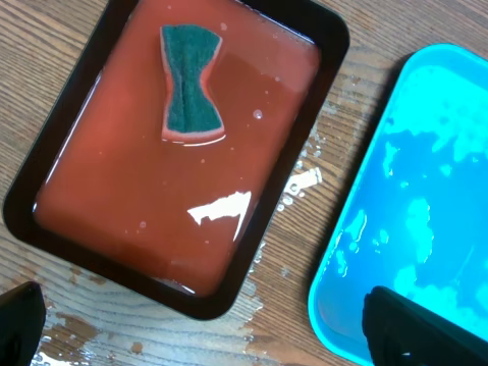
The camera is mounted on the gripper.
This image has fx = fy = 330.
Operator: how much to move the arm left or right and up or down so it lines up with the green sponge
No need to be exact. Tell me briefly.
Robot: Correction is 1 cm left and 3 cm up.
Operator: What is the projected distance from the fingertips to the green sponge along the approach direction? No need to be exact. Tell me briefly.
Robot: 20 cm more.
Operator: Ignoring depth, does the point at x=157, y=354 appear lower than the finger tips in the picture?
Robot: Yes.
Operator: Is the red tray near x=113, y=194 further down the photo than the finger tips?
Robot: No.
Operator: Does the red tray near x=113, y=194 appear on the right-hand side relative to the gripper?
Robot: no
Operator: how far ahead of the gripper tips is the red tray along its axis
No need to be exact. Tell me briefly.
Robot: The red tray: 18 cm.
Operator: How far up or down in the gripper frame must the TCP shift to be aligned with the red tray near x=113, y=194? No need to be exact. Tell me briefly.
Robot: It's 6 cm down in the gripper's frame.
